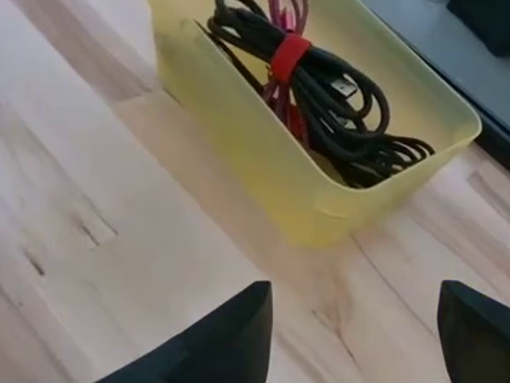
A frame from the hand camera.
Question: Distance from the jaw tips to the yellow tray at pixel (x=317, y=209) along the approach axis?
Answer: Around 108mm to go.

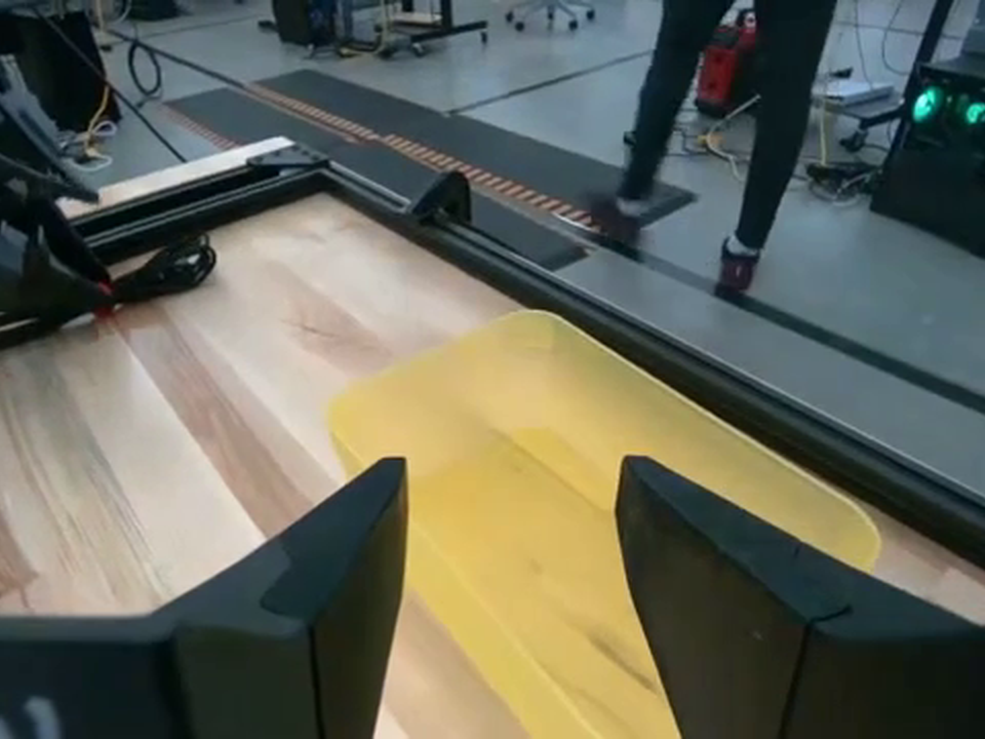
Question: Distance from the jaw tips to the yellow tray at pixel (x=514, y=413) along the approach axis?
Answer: Around 231mm to go.

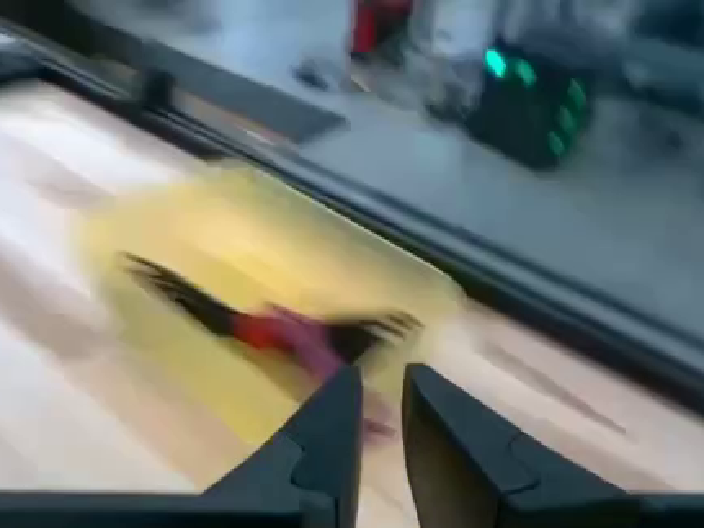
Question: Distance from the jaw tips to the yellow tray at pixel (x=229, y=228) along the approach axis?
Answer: Around 280mm to go.

